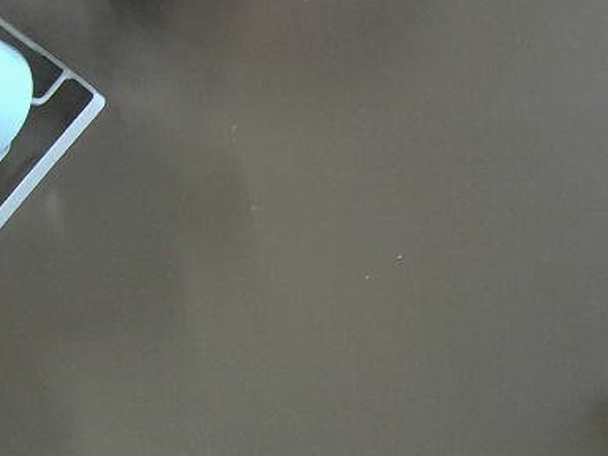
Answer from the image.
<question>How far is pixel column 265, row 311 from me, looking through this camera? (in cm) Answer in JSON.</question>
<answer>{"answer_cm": 48}</answer>
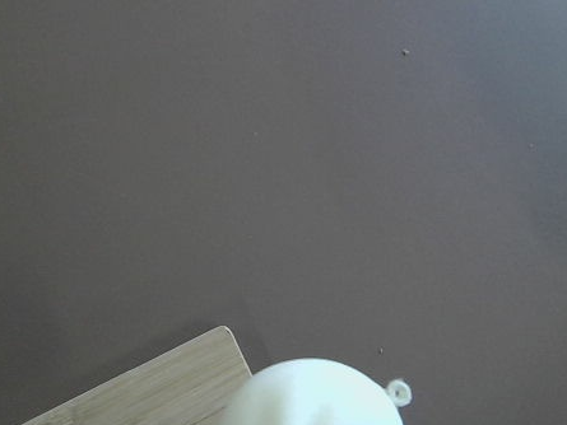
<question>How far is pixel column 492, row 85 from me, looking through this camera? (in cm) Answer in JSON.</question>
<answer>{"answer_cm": 37}</answer>
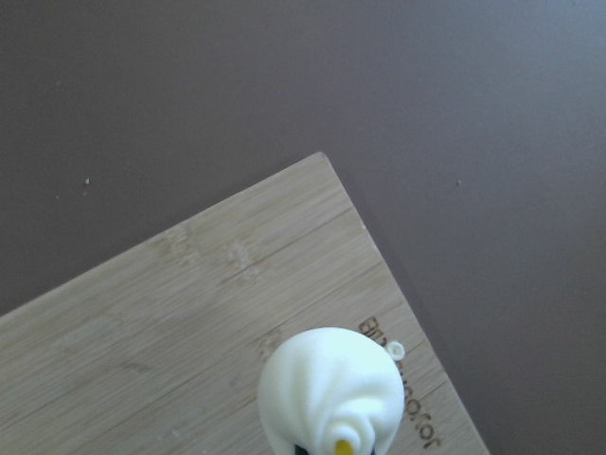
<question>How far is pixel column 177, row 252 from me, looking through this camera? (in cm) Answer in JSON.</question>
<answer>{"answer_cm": 20}</answer>
